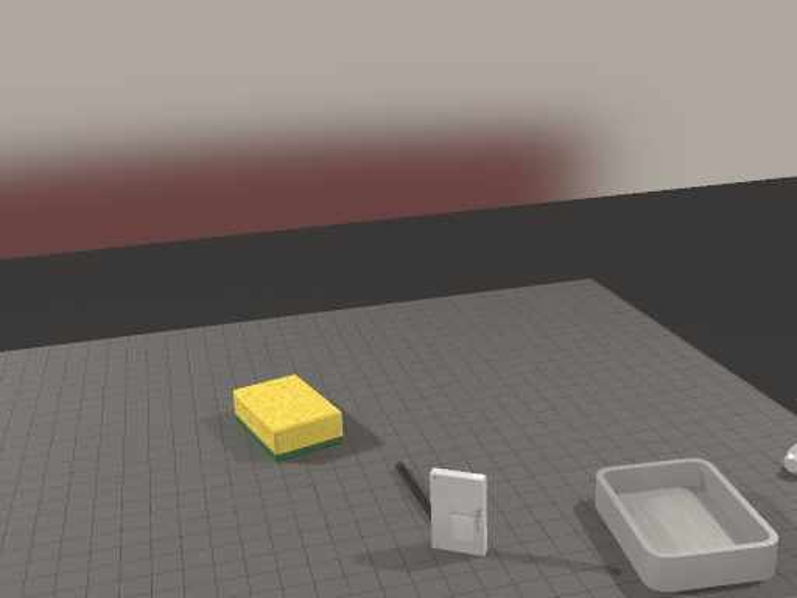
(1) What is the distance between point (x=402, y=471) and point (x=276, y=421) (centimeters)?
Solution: 12.7 centimeters.
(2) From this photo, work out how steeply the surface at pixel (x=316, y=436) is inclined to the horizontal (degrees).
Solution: 89°.
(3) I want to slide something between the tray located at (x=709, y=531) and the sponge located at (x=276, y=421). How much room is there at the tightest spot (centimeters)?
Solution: 24.2 centimeters.
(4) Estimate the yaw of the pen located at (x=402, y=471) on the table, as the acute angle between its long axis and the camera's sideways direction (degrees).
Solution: 72°.
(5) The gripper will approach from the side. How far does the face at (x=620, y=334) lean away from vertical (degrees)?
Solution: 90°.
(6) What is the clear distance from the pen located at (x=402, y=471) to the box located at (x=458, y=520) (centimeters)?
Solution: 2.1 centimeters.
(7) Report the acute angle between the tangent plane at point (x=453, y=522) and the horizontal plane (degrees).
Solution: 90°.
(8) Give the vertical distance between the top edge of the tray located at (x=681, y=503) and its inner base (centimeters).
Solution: 2.2 centimeters.
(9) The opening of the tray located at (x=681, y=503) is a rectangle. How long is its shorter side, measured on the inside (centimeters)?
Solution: 8.5 centimeters.
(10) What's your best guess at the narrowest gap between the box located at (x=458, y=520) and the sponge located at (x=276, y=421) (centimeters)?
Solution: 18.4 centimeters.
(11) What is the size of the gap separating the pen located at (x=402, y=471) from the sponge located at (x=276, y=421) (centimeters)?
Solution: 7.2 centimeters.
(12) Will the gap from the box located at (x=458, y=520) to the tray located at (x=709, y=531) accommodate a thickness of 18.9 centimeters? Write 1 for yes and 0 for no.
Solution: 0
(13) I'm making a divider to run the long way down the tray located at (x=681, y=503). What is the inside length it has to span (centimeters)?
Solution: 11.6 centimeters.
